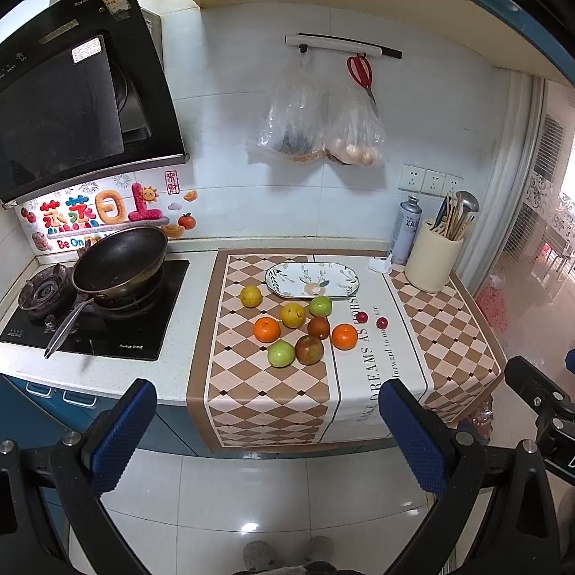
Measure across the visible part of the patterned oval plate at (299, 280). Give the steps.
Physical span ≈ 28.1 cm
Edge pixels: (265, 279), (358, 281)
Span in the image = sqrt((358 - 265)^2 + (281 - 279)^2) = 93 px
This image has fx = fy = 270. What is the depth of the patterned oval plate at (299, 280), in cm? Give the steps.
Depth = focal length * physical span / span in the image = 270 * 28.1 / 93 = 81.6 cm
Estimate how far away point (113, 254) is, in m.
0.77
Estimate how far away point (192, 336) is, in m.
0.66
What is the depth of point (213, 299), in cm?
76.0
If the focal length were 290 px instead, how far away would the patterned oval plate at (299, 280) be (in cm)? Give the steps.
Depth = focal length * physical span / span in the image = 290 * 28.1 / 93 = 87.6 cm
